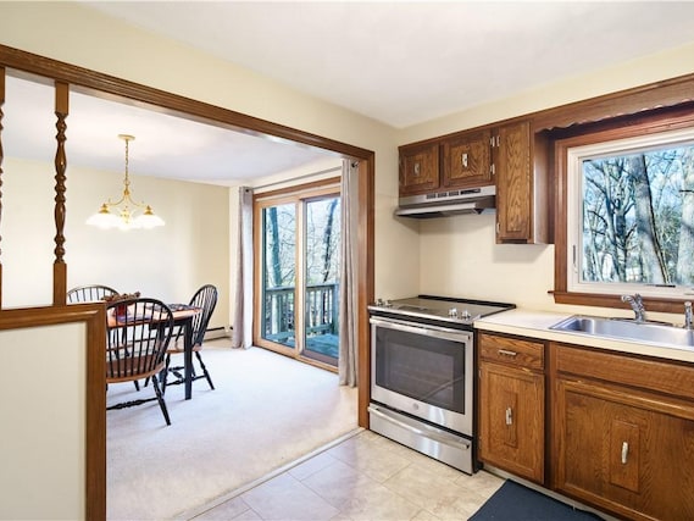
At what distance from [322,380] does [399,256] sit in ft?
5.78

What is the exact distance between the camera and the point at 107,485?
222cm

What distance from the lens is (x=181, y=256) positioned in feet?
17.6

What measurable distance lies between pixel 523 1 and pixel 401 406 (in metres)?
2.49

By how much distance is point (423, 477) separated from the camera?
7.47 ft

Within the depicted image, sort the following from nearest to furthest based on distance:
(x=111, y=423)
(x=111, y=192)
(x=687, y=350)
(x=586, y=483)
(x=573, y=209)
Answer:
(x=687, y=350) → (x=586, y=483) → (x=573, y=209) → (x=111, y=423) → (x=111, y=192)

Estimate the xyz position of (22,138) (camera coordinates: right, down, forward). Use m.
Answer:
(-3.00, -1.13, 3.41)

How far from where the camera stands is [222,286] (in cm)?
585

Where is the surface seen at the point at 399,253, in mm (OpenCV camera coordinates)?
(458, -64, 3194)

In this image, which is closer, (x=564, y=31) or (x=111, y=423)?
(x=564, y=31)

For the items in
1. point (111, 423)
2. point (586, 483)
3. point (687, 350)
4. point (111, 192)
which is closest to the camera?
point (687, 350)

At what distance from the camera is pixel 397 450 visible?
2600 millimetres

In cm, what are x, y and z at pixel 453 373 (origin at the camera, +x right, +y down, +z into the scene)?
(70, 75, 240)

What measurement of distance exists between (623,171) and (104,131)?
4.04m

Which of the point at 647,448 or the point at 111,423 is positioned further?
the point at 111,423

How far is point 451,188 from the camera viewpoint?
9.24 ft

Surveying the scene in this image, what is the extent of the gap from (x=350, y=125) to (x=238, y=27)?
116 cm

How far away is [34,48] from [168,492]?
7.63 ft

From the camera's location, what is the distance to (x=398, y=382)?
274 cm

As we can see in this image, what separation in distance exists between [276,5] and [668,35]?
6.41 ft

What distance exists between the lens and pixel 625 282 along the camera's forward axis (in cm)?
237

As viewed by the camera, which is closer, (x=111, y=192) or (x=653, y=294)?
(x=653, y=294)

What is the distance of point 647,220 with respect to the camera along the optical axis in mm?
2318
